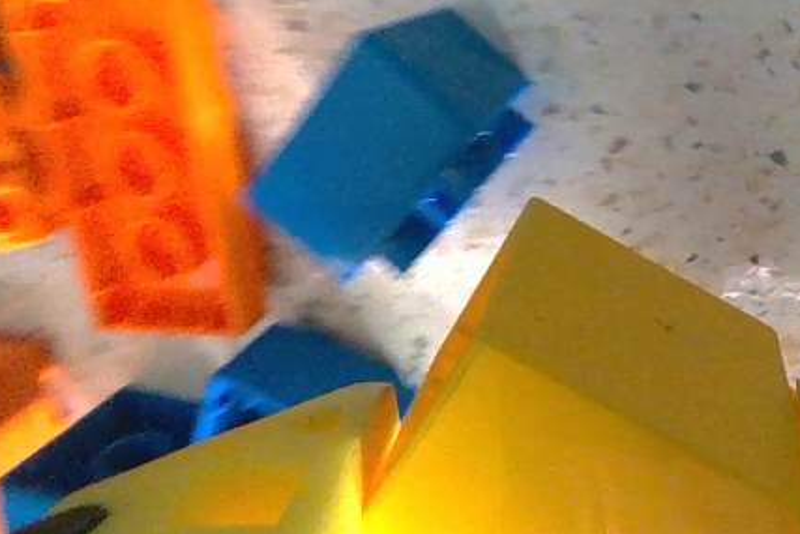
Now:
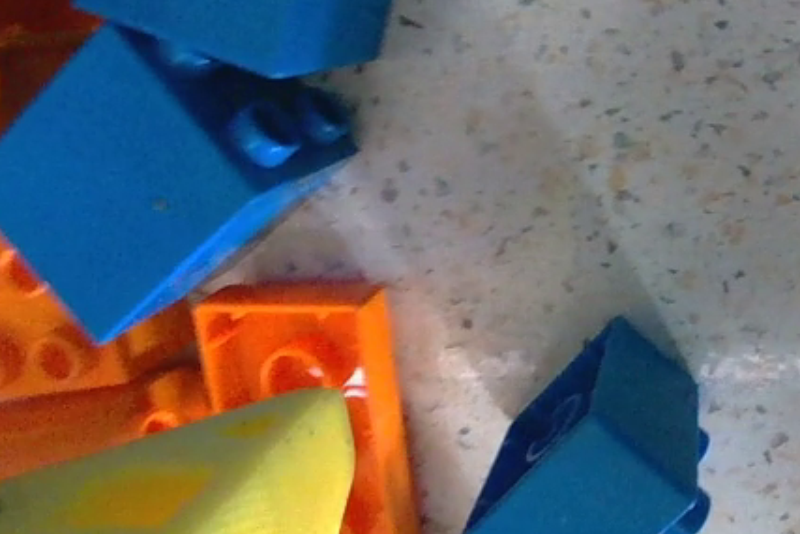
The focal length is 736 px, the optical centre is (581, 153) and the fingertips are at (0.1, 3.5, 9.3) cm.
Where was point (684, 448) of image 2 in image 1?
[478, 100]
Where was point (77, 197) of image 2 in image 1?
out of view
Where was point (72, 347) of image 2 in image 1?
out of view
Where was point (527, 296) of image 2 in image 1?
out of view
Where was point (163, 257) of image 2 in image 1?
out of view
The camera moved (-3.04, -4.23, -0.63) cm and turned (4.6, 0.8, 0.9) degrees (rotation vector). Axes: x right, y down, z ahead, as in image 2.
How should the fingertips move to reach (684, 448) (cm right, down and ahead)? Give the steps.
Match in image 1: (478, 100)
Lens distortion: small
Corrected for the turn = (478, 100) rotated by (-4.6, -0.8, -0.9) degrees = (467, 161)
Disparity in y = 161 - 448 = -287 px
Pixels from centre = 161 - 153 = 8 px
Depth = (focal length · move down - pixels from centre · move ahead) / disparity = (736 · (-4.23) - 8 · (-0.63)) / (-287) = (-3113.28 - (-5.04)) / (-287) = -3108.24 / (-287) = 10.8 cm
Right of the camera = (x - centre x) · depth / focal length = (684 - 581) · 10.8 / 736 = 1.5 cm
Down from the camera = (y - centre y) · depth / focal length = (448 - 153) · 10.8 / 736 = 4.3 cm
From the fingertips = (right, down, depth) - fingertips = (1.5, 4.3, 10.8) - (0.1, 3.5, 9.3) = (1.4, 0.8, 1.5) cm
Between the fingers? maybe
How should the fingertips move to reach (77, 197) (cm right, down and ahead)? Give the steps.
Match in image 1: out of view, so can't triangulate
Depth by eye ≈ 10.5 cm
Right of the camera = (x - centre x) · depth / focal length = (77 - 581) · 10.5 / 736 = -7.2 cm
Down from the camera = (y - centre y) · depth / focal length = (197 - 153) · 10.5 / 736 = 0.6 cm
From the fingertips = (right, down, depth) - fingertips = (-7.2, 0.6, 10.5) - (0.1, 3.5, 9.3) = (-7.3, -2.9, 1.2) cm
Between the fingers? no
